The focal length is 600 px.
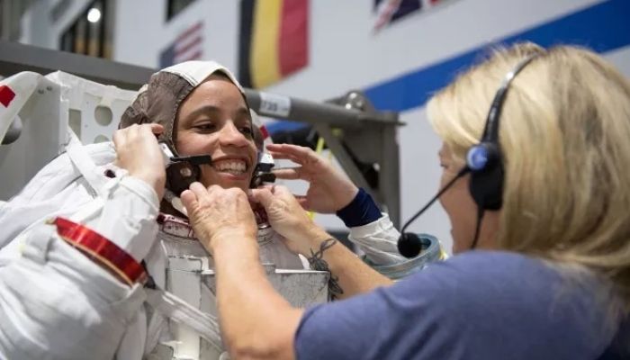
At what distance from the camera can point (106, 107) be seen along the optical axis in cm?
149

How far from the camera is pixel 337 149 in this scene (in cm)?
223

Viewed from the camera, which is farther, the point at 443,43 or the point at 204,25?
the point at 204,25

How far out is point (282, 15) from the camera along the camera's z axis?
3.35m

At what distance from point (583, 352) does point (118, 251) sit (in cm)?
63

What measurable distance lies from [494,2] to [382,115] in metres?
0.61

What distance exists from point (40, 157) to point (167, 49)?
3240 millimetres

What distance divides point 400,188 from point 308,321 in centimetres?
183

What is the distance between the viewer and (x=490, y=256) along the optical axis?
2.42 ft

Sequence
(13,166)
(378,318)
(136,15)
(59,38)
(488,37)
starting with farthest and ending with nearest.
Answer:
(59,38)
(136,15)
(488,37)
(13,166)
(378,318)

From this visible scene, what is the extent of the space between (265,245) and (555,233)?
63 cm

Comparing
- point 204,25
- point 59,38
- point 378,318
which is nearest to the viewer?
point 378,318

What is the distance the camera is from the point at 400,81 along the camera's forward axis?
2.74 meters

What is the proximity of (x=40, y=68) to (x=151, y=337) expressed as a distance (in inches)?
32.8

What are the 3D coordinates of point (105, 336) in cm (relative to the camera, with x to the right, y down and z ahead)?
(-31, 23, 88)

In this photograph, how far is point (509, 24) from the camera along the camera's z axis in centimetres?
225

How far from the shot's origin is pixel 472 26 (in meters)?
2.38

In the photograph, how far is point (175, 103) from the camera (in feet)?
4.04

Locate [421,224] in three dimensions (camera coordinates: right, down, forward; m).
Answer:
(0.46, 0.19, 2.57)

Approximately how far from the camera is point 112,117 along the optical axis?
1.50 meters

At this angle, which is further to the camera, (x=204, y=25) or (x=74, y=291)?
(x=204, y=25)

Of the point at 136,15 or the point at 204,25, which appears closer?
the point at 204,25

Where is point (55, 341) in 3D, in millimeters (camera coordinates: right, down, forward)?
(-365, 227, 842)
